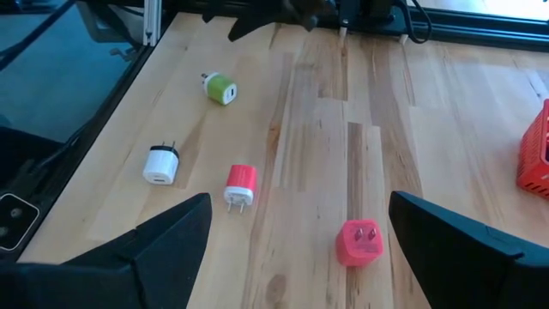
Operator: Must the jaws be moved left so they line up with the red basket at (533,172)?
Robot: no
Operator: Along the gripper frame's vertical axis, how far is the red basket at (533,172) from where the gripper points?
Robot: down by 7.1 cm
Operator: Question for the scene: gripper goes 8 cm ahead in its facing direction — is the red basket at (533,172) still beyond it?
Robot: yes
